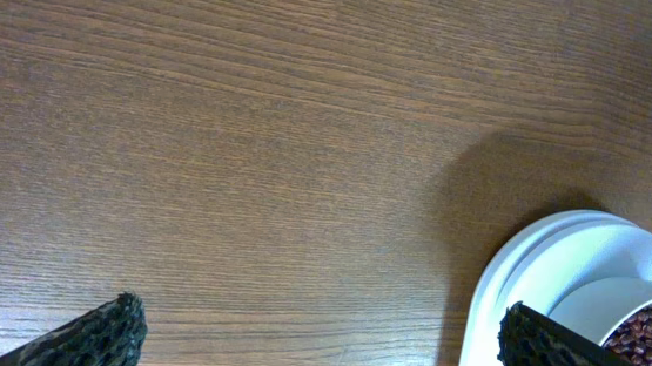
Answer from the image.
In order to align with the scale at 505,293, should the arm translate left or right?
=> right
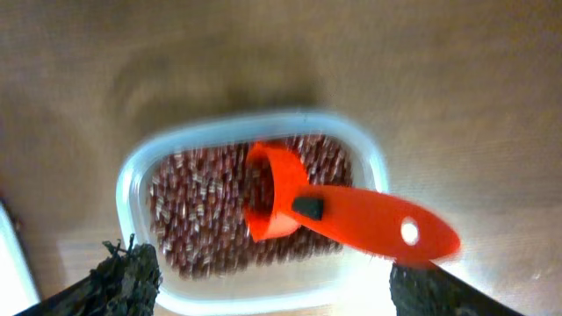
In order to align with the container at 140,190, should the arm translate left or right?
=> left
